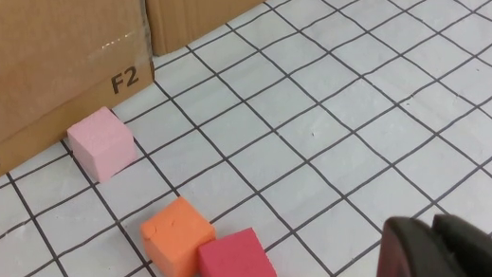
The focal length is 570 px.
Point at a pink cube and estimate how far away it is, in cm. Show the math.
Location: (101, 141)
Edges: (84, 118), (120, 169)
Apparent size = √((120 - 84)² + (169 - 118)²) = 62 px
Physical size ≈ 4.9 cm
Depth = focal length · physical size / apparent size = 570 · 4.9 / 62 = 45.0 cm
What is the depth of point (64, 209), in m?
0.432
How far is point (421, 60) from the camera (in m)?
0.505
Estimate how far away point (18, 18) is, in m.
0.373
